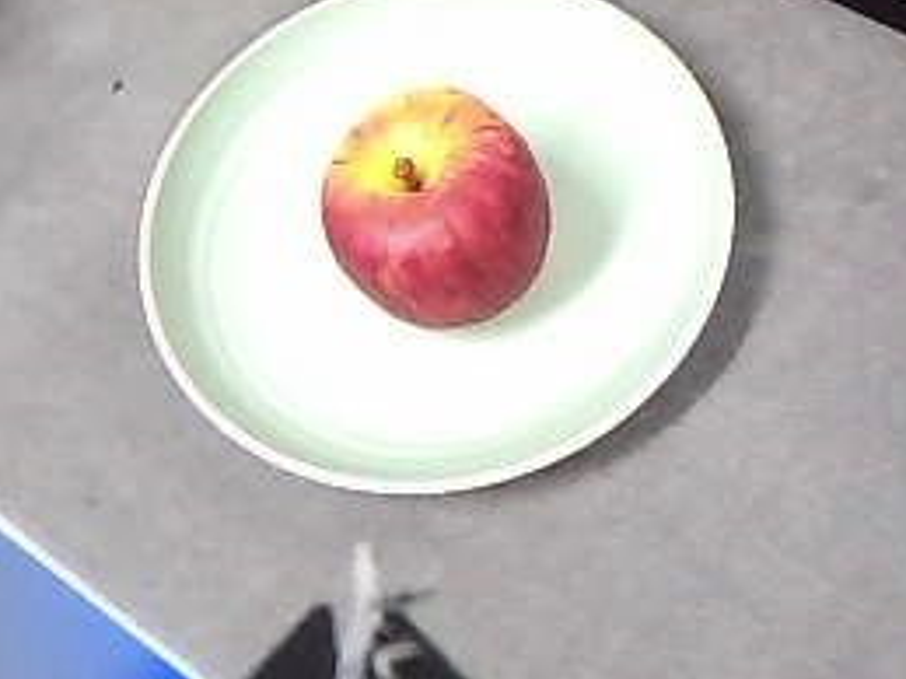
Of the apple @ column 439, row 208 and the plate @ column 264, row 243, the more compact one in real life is the apple.
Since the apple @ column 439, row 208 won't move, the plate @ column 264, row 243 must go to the right in the image to meet it.
